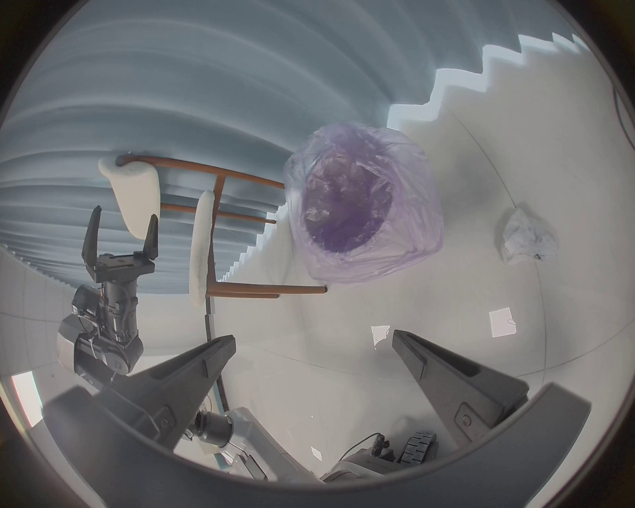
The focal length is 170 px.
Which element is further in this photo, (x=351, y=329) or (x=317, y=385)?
(x=317, y=385)

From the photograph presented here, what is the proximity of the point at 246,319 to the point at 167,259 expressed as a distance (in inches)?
30.55

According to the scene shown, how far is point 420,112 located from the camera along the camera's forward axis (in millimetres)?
367

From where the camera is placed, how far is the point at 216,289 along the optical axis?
40.7cm

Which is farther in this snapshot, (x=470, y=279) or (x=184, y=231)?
(x=184, y=231)

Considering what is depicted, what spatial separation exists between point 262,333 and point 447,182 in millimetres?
1220

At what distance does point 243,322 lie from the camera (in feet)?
4.442

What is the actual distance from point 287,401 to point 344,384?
0.563 meters

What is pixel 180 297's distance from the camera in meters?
2.367

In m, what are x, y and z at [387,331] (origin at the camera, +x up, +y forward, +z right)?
(-0.216, 0.432, 0.200)

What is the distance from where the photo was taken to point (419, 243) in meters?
0.213

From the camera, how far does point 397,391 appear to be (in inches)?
14.96

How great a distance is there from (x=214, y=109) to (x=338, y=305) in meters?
0.691

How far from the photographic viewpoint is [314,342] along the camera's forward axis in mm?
669

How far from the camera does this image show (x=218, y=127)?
41.9 cm

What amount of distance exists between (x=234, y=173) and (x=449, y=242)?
0.650 metres

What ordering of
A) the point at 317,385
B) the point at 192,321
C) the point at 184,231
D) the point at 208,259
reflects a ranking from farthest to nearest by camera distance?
the point at 192,321 → the point at 184,231 → the point at 317,385 → the point at 208,259

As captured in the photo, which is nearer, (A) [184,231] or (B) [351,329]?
(B) [351,329]

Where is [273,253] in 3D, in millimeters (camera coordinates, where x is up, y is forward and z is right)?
(3, 983, -247)

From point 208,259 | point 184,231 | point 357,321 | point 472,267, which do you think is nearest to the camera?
point 472,267

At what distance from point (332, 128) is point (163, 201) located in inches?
29.15

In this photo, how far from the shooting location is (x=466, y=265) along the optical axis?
29.8 centimetres

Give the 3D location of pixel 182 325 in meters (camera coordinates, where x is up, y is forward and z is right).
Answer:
(-1.281, 2.445, -2.397)
